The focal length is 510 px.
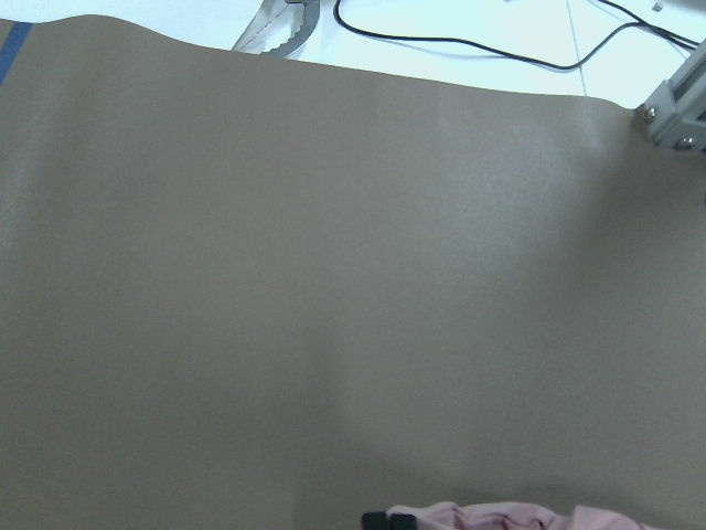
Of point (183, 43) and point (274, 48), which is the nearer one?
point (183, 43)

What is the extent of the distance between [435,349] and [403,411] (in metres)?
0.032

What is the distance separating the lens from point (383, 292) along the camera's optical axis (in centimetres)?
24.4

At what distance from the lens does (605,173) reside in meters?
0.294

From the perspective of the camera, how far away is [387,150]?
28.1 centimetres

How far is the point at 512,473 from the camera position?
0.215 metres

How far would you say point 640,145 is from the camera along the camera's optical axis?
0.306 meters

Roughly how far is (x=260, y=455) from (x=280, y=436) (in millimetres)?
10

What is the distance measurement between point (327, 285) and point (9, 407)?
5.42 inches

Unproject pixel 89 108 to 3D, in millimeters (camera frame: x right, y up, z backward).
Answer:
(-138, 83, -268)

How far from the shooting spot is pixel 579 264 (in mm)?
265

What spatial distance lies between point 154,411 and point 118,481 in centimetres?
2.8

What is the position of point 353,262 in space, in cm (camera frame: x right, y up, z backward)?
(0.0, 0.3, -24.9)

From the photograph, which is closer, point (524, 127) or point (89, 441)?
point (89, 441)

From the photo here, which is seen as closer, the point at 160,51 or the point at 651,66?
the point at 160,51

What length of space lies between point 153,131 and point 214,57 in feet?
0.203

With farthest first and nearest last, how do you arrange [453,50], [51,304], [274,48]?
1. [453,50]
2. [274,48]
3. [51,304]

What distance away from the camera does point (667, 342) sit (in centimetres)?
25.1

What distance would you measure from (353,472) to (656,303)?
17.6 cm

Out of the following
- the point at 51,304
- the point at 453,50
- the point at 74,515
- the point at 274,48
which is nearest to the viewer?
the point at 74,515

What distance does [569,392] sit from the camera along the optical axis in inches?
9.20

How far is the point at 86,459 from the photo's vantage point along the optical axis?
197mm

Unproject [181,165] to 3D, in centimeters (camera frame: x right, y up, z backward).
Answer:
(-8.7, 5.2, -26.0)
